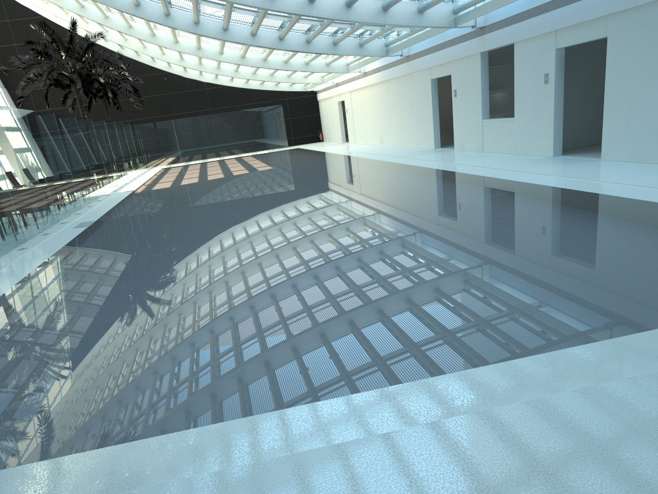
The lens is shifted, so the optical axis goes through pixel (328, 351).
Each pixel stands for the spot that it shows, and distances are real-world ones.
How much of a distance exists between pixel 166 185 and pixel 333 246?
52.3 feet

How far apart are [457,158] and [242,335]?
12977 millimetres

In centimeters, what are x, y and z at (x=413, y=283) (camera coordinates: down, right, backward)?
(-66, 83, -547)

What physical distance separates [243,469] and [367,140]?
2782cm

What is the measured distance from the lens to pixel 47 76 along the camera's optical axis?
23.1m

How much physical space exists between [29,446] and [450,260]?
4.40 m

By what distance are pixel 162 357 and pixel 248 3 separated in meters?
12.5

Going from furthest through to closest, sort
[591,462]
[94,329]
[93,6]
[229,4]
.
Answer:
[93,6] > [229,4] > [94,329] > [591,462]

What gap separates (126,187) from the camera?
22888mm

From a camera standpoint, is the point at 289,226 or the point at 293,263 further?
the point at 289,226

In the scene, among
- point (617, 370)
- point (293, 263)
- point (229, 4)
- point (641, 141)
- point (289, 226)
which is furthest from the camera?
point (229, 4)

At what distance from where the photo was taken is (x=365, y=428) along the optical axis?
305 centimetres

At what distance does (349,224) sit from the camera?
348 inches

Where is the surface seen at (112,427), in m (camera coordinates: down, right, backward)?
(0.48, -1.36, -3.51)

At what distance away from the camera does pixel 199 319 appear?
17.5ft

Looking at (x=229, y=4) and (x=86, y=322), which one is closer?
(x=86, y=322)

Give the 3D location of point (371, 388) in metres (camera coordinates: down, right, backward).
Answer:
(0.23, 0.27, -3.54)

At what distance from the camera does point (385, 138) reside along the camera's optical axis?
83.2 feet

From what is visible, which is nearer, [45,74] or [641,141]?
[641,141]

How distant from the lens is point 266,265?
6.99 meters

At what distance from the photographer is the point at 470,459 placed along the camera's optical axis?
263 centimetres

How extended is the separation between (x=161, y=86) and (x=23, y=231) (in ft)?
93.4

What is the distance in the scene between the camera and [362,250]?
23.2 ft
